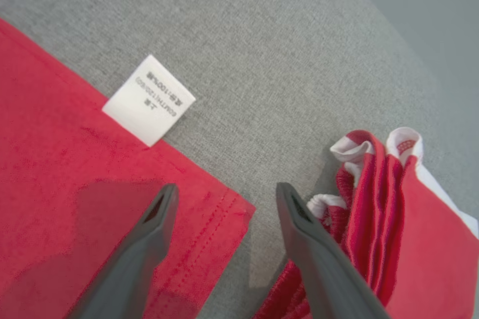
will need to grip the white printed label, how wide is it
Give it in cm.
2.6 cm
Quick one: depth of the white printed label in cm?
10.5 cm
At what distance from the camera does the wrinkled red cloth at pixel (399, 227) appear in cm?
11.1 cm
